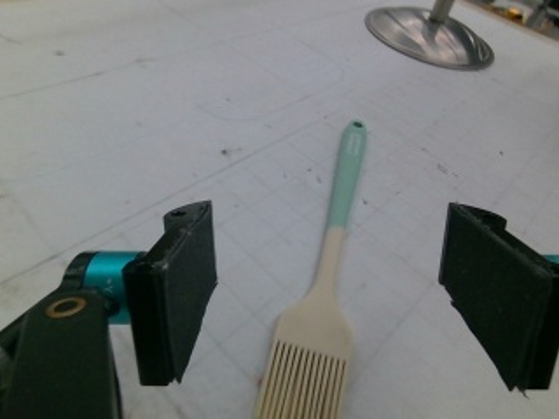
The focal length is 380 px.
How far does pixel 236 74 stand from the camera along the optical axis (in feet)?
0.974

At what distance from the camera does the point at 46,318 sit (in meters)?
0.063

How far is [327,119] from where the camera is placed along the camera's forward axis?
0.273 meters

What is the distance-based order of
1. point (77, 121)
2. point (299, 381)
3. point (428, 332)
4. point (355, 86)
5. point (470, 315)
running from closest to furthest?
point (470, 315)
point (299, 381)
point (428, 332)
point (77, 121)
point (355, 86)

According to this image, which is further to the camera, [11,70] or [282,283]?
[11,70]

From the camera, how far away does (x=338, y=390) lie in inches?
5.73

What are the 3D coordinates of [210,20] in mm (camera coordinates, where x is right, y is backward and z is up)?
(-64, -355, 177)

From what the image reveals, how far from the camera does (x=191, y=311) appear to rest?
0.084m

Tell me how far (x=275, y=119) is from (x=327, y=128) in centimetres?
3.7

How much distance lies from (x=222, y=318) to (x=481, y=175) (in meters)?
0.203

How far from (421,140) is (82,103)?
0.232m

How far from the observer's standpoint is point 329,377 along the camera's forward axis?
147mm

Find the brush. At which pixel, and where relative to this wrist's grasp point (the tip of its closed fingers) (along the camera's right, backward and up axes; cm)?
(318, 323), offset (0.3, -4.8, -4.1)

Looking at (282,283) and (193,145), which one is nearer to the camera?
(282,283)

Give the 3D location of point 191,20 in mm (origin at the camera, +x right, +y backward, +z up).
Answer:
(-81, -348, 174)

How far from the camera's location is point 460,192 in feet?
0.792

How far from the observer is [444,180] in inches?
9.73

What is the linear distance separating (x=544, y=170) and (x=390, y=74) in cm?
15.0
